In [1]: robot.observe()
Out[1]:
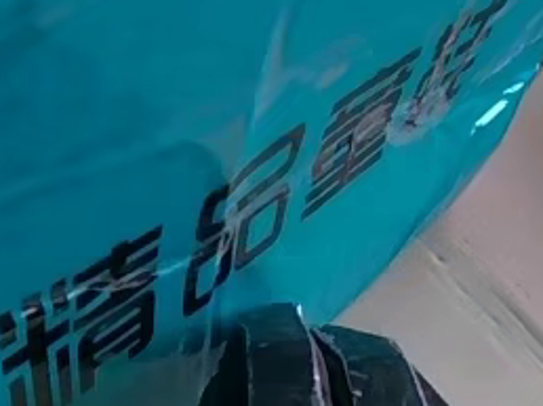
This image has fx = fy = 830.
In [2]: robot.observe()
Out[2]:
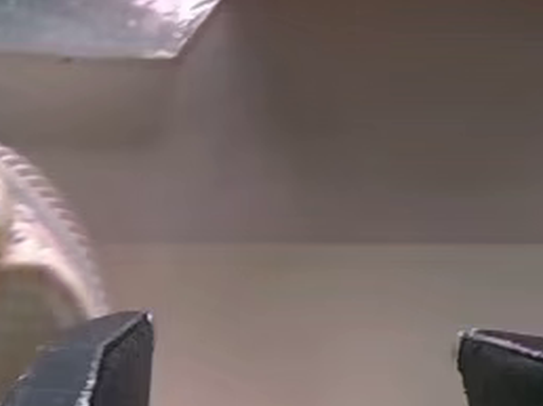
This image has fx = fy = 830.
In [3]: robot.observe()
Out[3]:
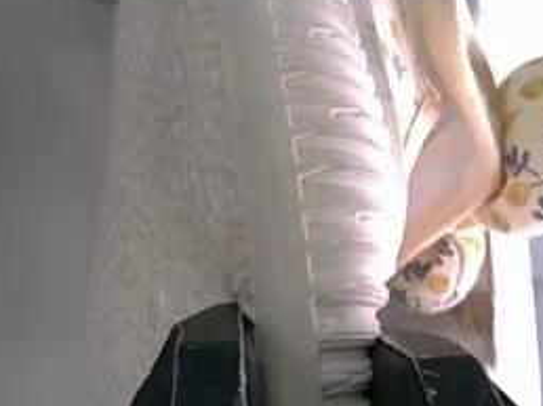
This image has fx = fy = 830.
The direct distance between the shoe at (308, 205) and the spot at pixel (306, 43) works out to 2 cm.
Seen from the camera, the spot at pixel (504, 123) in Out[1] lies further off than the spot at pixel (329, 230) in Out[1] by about 6 cm.
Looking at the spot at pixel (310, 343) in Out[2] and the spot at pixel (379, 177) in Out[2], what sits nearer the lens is the spot at pixel (310, 343) in Out[2].
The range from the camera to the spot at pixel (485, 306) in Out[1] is 17 cm.
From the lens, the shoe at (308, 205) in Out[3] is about 9 cm away.
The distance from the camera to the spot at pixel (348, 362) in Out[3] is 9 cm.
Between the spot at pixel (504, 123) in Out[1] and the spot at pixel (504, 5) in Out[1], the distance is 6 cm.
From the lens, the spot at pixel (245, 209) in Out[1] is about 8 cm away.
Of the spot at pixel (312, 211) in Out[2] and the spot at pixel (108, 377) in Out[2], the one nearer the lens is the spot at pixel (108, 377) in Out[2].
